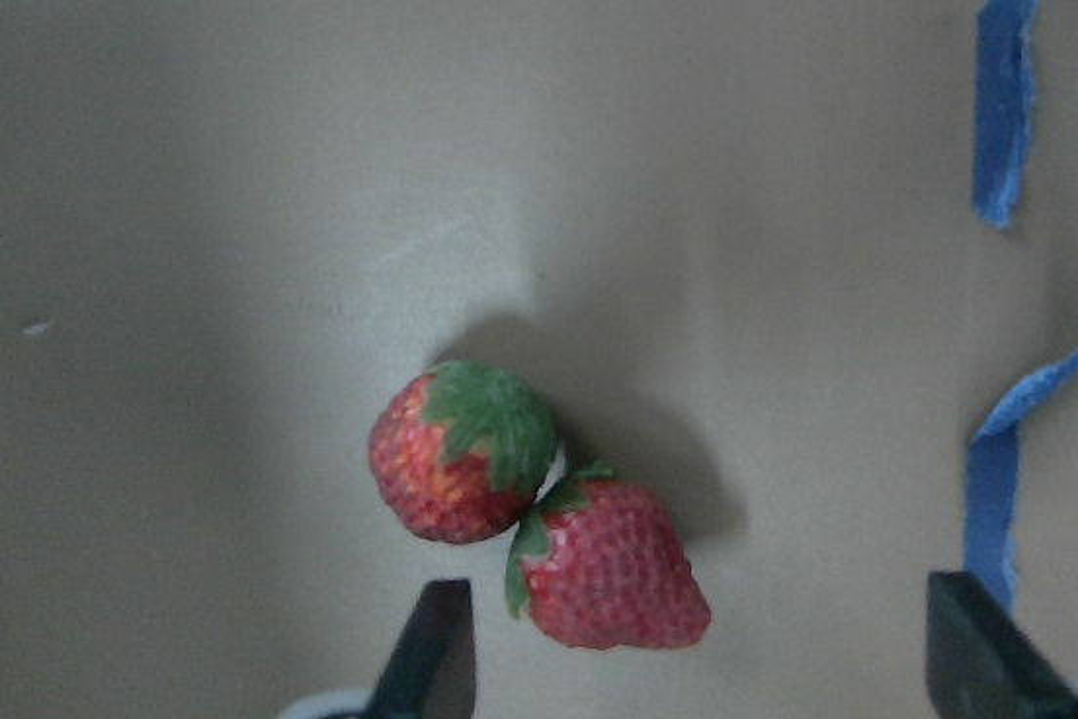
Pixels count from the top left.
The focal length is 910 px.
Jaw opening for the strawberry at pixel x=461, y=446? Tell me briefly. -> Looks like 1.2 inches.
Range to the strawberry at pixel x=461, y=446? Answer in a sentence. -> Its depth is about 5.9 inches.
